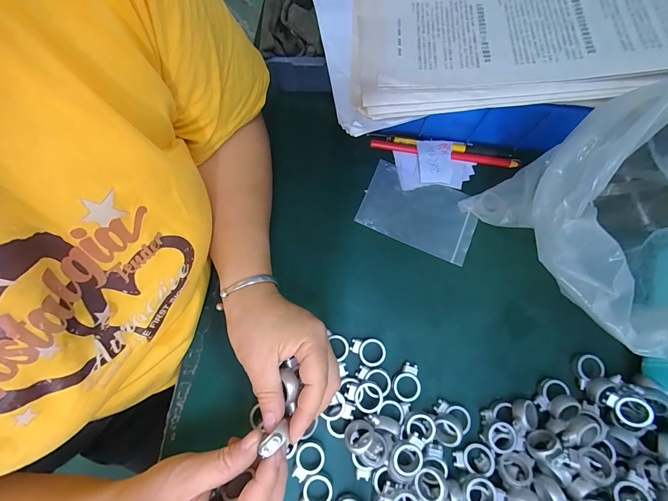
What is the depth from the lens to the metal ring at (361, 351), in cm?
30.8
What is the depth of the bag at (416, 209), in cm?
34.6
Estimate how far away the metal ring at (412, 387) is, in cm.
30.2
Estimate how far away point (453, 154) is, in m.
0.35
